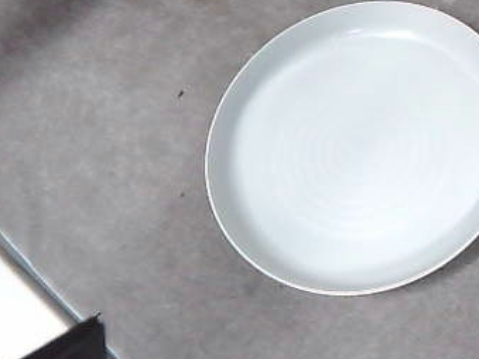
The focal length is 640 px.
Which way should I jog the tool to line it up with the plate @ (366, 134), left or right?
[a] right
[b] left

a

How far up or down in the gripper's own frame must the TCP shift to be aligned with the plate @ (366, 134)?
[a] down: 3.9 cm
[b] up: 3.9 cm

a

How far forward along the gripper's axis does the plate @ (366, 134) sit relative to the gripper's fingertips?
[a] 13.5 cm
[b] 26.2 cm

b

